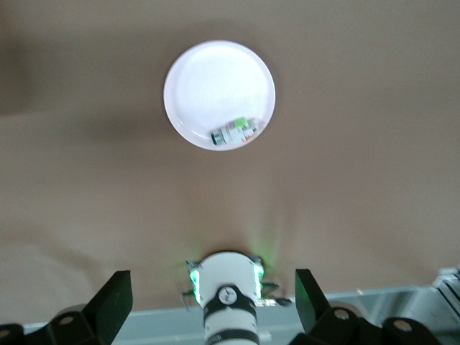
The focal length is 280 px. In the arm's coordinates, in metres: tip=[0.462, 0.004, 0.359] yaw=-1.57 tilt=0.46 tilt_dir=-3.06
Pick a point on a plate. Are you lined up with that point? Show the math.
Plate: pixel (219, 84)
Going straight down, the gripper lands at: (213, 91)
Offset right in the picture ≈ 0.011 m
Offset up in the picture ≈ 0.012 m
Picture right, in the arm's axes = (cos(yaw), sin(yaw)) = (cos(-1.57), sin(-1.57)) = (0.001, -1.000)
Picture up, in the arm's axes = (-sin(yaw), cos(yaw)) = (1.000, 0.001)
Move = offset right × picture right + offset up × picture up = 0.011 × (0.001, -1.000) + 0.012 × (1.000, 0.001) = (0.012, -0.011) m
Goal = tip + move = (0.462, 0.004) + (0.012, -0.011) = (0.474, -0.007) m
Length of the move = √(0.012² + (-0.011)²) = 0.016 m
Lined up (within 0.02 m)? 0.016 < 0.02, so yes
